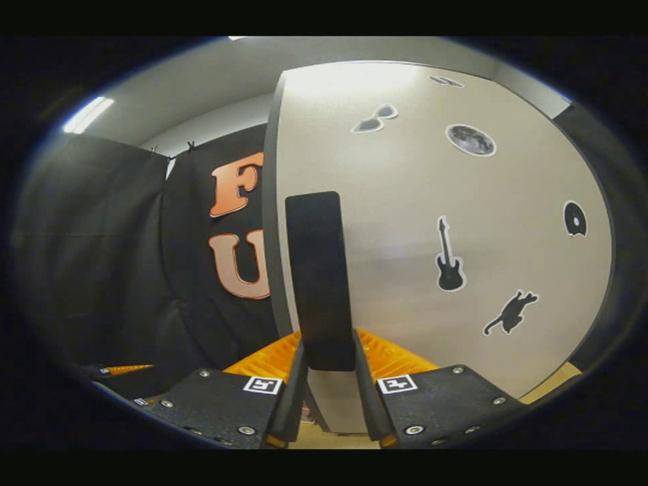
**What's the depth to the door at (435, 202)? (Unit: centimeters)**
Roughly 13.3 cm.

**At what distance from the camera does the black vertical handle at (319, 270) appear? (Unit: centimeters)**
It's 11.6 cm away.

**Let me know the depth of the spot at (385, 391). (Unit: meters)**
0.059 m or so.

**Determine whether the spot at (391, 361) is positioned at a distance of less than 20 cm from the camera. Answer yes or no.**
Yes.

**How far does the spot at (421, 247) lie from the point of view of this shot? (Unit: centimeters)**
Close to 13.3 cm.

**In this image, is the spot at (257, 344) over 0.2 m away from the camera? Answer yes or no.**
Yes.

